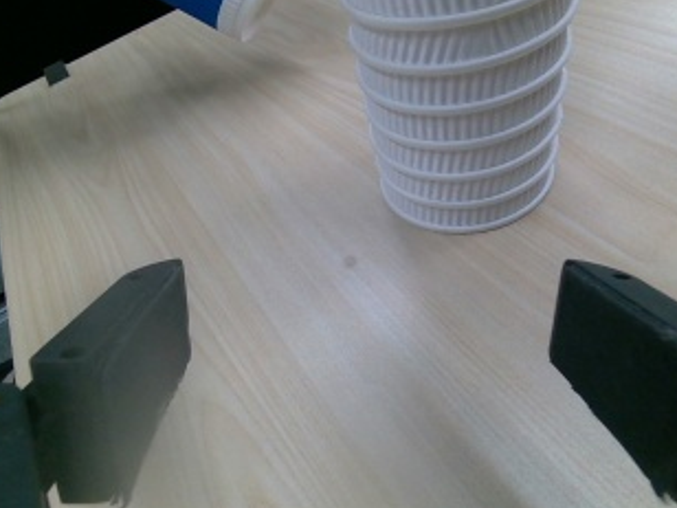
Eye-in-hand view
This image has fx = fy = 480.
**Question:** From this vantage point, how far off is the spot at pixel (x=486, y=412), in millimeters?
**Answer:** About 154 millimeters.

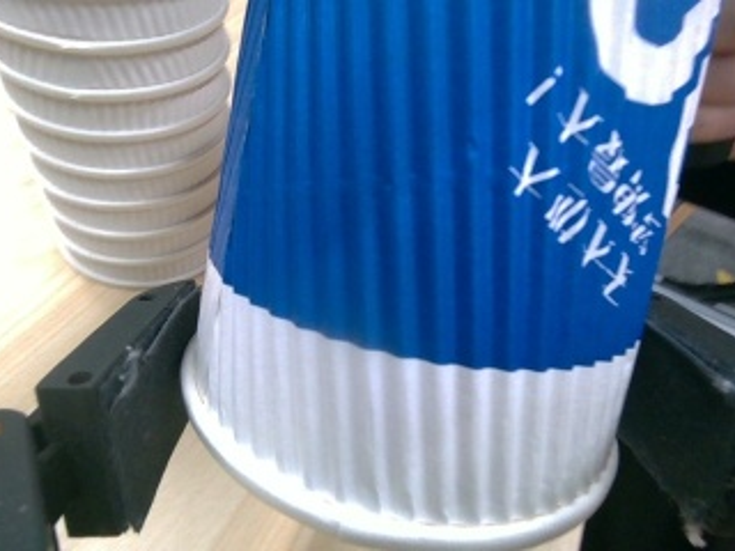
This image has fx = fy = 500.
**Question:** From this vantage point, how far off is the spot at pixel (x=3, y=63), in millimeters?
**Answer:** About 144 millimeters.

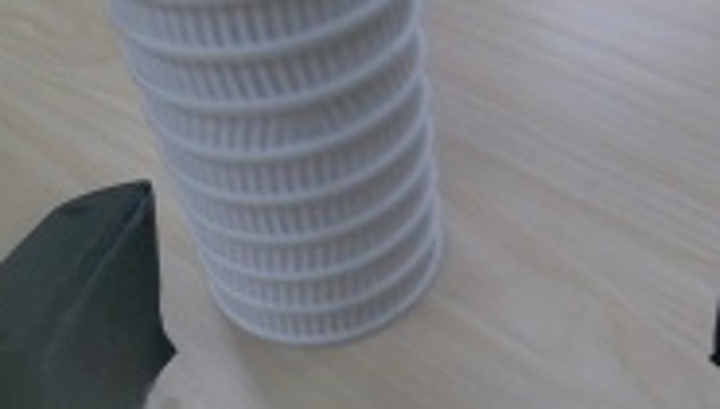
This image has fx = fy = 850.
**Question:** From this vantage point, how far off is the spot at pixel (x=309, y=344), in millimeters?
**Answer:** About 254 millimeters.

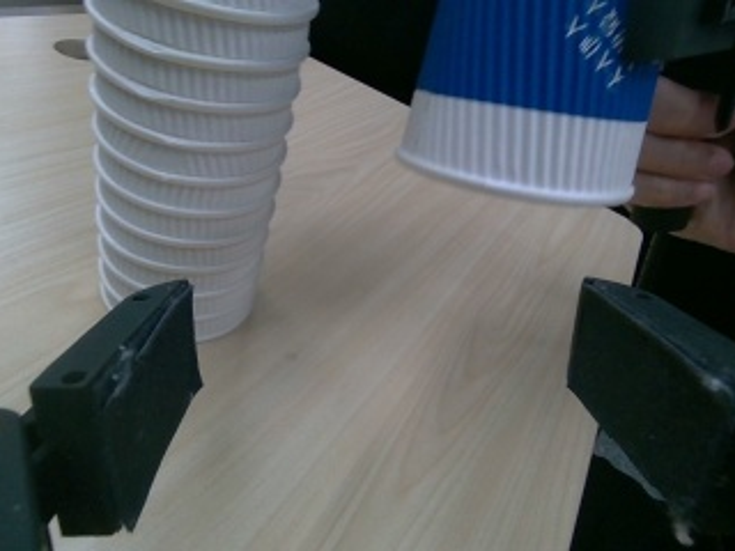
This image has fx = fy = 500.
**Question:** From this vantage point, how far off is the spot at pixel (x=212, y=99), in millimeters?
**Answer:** About 164 millimeters.

